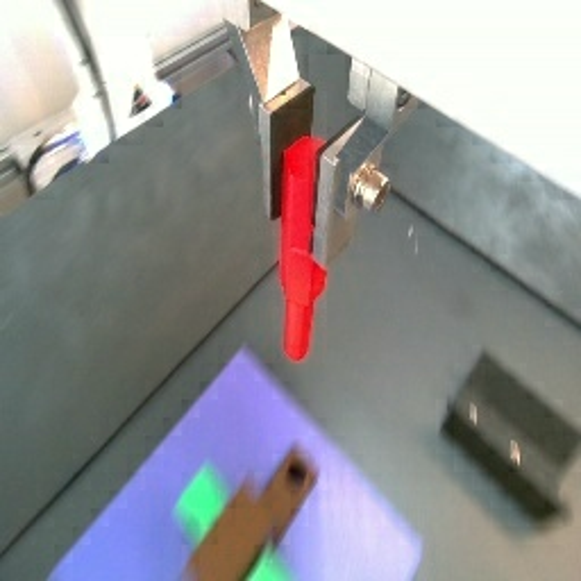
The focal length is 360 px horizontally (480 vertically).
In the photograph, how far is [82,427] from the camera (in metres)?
0.388

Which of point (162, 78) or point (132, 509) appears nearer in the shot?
point (132, 509)

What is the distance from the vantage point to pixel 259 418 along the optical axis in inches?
14.35

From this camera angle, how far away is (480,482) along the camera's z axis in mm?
389

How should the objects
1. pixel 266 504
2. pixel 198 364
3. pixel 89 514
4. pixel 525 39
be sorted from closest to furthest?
pixel 525 39, pixel 266 504, pixel 89 514, pixel 198 364

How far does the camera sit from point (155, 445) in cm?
40.5

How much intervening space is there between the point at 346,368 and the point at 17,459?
0.367m

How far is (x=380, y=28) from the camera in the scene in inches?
2.80

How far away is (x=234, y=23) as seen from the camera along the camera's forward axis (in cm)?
11.1

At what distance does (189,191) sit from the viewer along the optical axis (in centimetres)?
45.0

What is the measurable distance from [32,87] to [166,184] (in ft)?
1.883

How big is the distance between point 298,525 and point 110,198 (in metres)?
0.327

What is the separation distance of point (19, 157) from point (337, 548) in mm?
717

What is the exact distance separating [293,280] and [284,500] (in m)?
0.209

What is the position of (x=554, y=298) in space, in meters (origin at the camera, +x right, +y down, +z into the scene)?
(0.380, 0.006, 0.493)

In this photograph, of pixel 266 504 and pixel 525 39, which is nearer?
pixel 525 39

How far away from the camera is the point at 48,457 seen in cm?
37.1

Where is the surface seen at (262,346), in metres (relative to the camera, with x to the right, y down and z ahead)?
(-0.028, 0.052, 0.467)

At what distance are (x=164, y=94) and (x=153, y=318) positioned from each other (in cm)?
31.7

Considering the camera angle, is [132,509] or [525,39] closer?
[525,39]

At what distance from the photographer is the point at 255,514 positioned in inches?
9.83

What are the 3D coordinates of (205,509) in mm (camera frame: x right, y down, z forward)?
(-60, 126, 273)

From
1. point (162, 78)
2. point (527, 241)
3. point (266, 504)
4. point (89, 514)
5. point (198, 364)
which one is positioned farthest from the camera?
point (162, 78)
